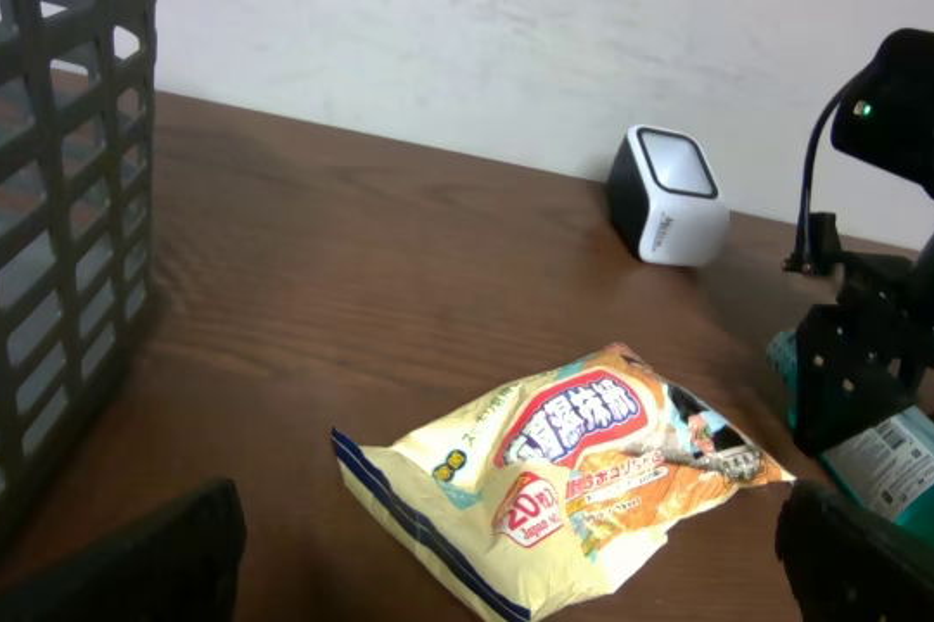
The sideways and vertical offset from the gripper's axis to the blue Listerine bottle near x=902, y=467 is 220 millimetres right and 141 millimetres down.
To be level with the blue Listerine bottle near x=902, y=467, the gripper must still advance 169 millimetres.
